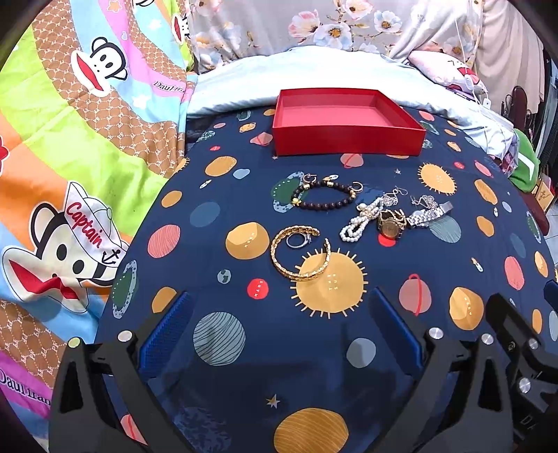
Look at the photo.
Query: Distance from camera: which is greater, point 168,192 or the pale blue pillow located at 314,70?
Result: the pale blue pillow located at 314,70
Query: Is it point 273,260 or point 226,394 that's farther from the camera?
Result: point 273,260
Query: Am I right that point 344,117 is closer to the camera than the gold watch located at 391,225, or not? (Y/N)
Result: N
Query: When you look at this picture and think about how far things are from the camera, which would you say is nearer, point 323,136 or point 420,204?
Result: point 420,204
